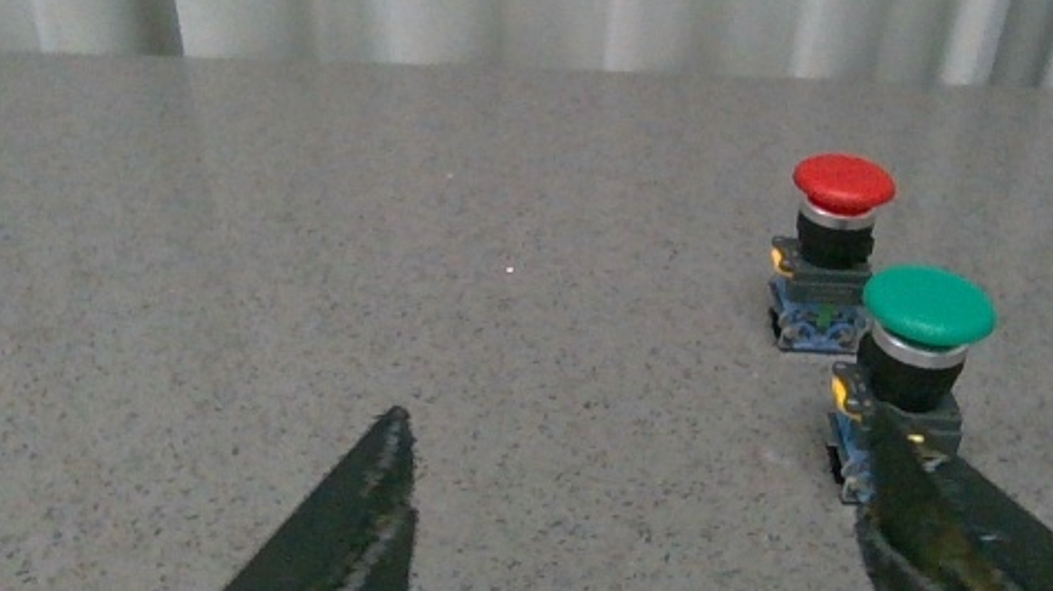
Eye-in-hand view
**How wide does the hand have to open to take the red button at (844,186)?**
Roughly 0.036 metres.

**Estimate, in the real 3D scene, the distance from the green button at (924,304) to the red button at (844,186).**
Roughly 0.085 metres.

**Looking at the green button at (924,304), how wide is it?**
Roughly 0.036 metres.

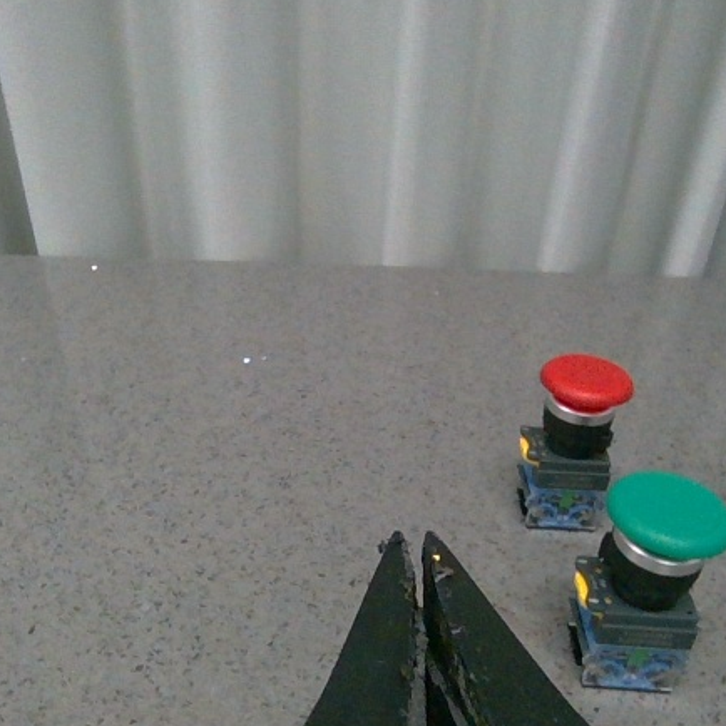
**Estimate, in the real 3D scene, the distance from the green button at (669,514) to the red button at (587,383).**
Roughly 0.086 metres.

